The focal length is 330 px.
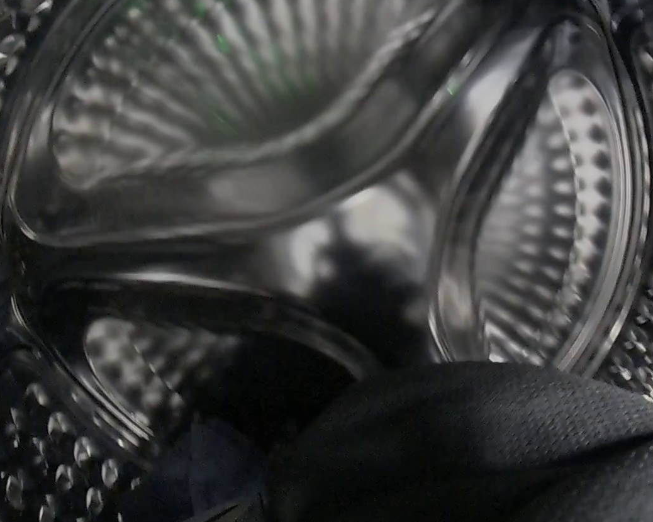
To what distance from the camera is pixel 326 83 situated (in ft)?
0.554

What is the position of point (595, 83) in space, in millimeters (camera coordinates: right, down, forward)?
(200, -158, 196)

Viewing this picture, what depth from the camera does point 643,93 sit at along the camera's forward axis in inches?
6.91

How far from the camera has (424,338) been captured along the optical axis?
19.1 cm

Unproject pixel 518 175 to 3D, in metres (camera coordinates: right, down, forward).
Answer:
(0.121, -0.061, 0.192)

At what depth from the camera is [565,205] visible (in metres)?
0.216

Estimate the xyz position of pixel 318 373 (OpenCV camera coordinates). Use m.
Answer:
(-0.007, 0.072, 0.207)

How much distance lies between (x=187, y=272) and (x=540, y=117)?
9.79 inches

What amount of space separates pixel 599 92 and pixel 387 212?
218 mm

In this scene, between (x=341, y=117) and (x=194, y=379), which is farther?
(x=194, y=379)

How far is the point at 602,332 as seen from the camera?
0.781 ft

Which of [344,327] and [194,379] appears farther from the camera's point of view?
[194,379]

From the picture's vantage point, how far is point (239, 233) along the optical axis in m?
0.182

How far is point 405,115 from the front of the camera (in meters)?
0.168

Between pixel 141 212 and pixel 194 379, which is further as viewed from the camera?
pixel 194 379

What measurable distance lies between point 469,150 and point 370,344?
0.128 m

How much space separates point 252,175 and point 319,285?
0.069 m

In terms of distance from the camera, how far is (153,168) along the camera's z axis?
0.187 metres

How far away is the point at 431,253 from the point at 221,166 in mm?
124

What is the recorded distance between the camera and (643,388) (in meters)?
0.175

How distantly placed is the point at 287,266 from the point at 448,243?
0.091 metres
